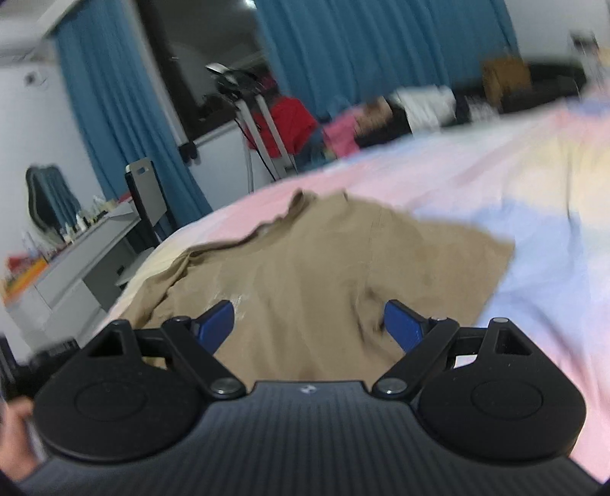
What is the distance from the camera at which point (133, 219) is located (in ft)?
4.93

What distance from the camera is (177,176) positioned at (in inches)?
65.35

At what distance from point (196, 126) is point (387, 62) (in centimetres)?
129.2

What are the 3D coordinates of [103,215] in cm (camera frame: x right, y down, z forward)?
(-126.2, -14.6, 139.5)

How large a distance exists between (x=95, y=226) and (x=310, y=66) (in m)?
1.46

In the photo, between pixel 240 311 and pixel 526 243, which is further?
pixel 240 311

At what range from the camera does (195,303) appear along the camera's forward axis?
382mm

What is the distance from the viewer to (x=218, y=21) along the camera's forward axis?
1.38 meters

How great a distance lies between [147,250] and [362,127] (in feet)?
4.89

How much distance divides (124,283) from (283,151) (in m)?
1.15

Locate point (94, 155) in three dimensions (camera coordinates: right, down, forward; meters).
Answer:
(-1.575, -0.607, 1.563)

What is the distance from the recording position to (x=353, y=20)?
4.048 feet

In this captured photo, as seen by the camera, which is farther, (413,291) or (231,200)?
(231,200)

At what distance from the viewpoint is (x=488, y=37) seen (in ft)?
3.88

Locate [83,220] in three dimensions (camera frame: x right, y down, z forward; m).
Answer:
(-1.390, -0.114, 1.331)

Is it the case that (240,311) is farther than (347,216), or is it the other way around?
(347,216)

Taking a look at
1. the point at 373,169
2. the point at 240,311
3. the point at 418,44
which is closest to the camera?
the point at 240,311

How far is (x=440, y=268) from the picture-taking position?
281 mm

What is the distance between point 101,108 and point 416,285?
216.4 cm

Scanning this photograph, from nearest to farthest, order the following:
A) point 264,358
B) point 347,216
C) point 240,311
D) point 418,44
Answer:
point 264,358 → point 240,311 → point 347,216 → point 418,44

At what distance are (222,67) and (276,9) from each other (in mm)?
573

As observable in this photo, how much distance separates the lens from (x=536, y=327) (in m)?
0.17

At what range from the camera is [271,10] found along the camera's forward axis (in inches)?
46.88
